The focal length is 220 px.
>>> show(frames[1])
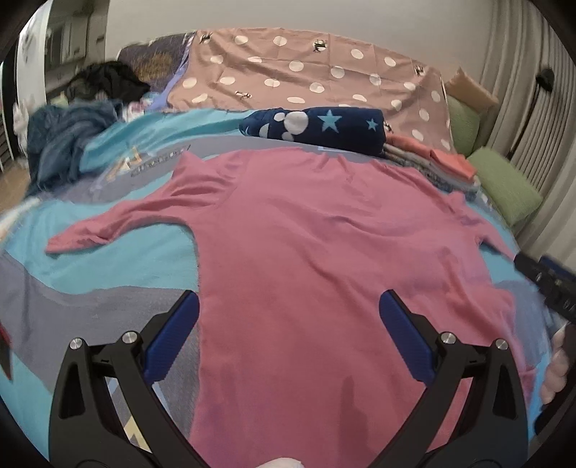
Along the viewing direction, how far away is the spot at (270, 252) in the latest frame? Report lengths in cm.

Roughly 20.4 cm.

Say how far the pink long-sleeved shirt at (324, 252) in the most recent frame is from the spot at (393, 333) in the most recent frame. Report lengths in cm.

My estimate is 12.8 cm.

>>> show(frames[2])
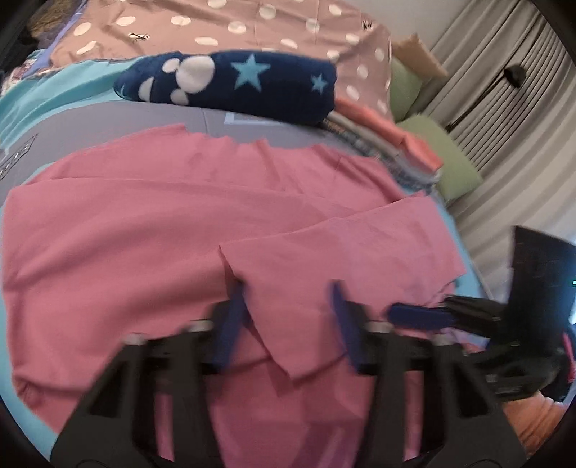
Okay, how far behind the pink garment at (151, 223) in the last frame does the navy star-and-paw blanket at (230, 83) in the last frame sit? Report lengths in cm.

That's about 12.9 cm.

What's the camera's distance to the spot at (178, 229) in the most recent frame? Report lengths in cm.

It's 11.8 cm away.

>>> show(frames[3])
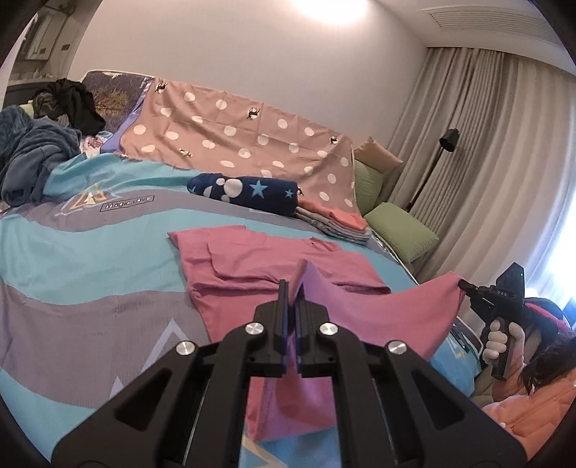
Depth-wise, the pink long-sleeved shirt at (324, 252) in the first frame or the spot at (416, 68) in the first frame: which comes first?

The pink long-sleeved shirt at (324, 252) in the first frame is closer to the camera.

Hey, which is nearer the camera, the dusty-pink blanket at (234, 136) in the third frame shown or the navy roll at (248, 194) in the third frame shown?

The navy roll.

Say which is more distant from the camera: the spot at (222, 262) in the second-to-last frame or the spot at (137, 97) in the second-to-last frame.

the spot at (137, 97) in the second-to-last frame

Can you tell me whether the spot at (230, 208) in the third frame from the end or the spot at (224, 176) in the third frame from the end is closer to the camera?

Should be the spot at (230, 208) in the third frame from the end.

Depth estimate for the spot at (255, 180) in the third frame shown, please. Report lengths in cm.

68.0 cm or so.

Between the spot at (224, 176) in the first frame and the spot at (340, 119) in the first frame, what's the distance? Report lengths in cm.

It's about 31.0 cm.

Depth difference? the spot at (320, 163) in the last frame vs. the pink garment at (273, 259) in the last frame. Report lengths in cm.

Roughly 94.0 cm farther from the camera.

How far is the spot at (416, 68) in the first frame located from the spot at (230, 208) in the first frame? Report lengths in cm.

Roughly 136.4 cm.

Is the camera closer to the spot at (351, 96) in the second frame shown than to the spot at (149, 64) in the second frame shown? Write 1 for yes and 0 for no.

0

